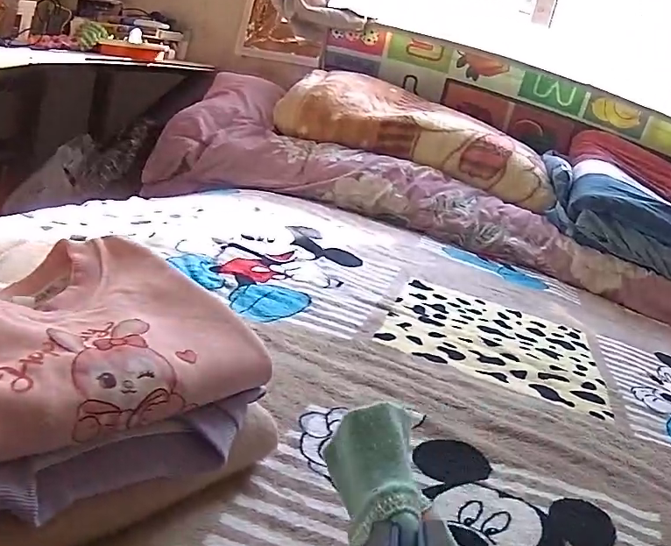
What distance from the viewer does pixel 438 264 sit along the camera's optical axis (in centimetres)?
107.8

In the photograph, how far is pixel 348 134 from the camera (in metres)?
1.373

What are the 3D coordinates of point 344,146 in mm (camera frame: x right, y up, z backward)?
(16, 268, -1371)

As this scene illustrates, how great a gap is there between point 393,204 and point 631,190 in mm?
491

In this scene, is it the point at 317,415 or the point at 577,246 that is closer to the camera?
the point at 317,415

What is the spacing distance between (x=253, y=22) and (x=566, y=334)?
1357mm

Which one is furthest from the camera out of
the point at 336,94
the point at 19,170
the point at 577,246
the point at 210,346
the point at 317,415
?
the point at 19,170

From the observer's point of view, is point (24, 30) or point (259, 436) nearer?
point (259, 436)

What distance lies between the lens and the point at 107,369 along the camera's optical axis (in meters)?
0.320

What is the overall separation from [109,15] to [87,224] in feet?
4.116

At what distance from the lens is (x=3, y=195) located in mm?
1866

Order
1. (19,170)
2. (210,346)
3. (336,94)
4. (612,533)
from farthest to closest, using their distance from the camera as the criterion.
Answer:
(19,170) → (336,94) → (612,533) → (210,346)

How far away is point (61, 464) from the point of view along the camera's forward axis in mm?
297

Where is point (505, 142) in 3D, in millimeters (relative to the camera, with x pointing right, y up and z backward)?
(359, 290, -1364)

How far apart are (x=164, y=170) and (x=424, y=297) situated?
30.21 inches

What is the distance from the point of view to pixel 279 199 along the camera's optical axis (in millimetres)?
1224

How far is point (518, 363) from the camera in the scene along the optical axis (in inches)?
28.78

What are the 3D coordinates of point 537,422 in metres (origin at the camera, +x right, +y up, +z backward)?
(0.189, -0.138, -0.579)

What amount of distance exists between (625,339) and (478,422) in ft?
1.674

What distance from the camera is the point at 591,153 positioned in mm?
1448

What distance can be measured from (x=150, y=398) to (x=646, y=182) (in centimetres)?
138.1

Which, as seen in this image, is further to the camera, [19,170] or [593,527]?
[19,170]

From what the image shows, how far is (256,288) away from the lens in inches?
29.71
